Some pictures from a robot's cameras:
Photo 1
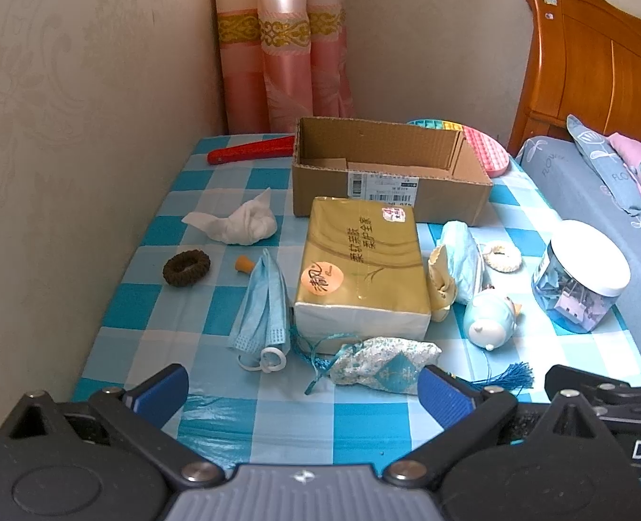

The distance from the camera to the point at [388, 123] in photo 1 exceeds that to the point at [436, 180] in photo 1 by 3.5 inches.
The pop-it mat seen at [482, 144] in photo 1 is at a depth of 22.2 inches.
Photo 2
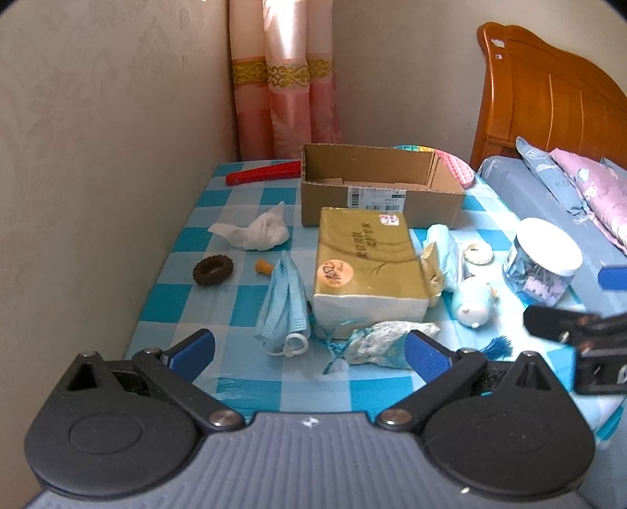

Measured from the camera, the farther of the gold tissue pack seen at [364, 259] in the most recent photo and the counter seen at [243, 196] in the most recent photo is the counter.
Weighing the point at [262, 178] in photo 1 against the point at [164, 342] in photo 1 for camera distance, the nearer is the point at [164, 342] in photo 1.
